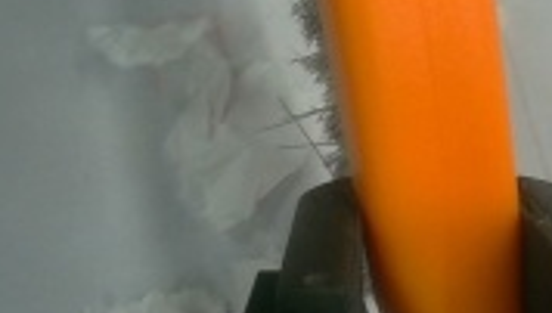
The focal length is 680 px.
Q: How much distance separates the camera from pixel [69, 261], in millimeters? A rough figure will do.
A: Approximately 189 mm.
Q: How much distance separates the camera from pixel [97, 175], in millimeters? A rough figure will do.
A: Approximately 198 mm.
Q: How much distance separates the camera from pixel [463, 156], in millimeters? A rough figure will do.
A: Approximately 85 mm.
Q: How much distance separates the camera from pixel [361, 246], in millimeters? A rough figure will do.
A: Approximately 88 mm.
